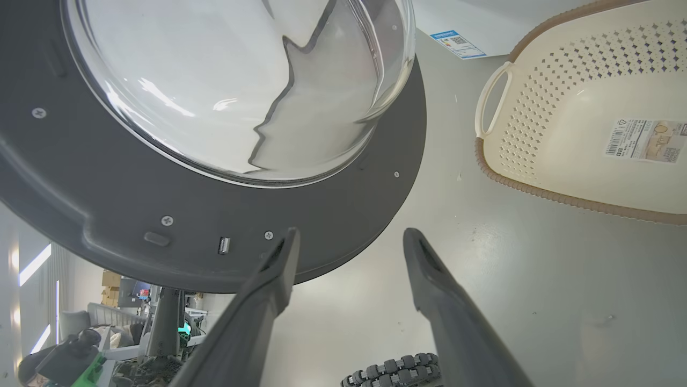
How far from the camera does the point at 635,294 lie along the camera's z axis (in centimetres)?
34.6
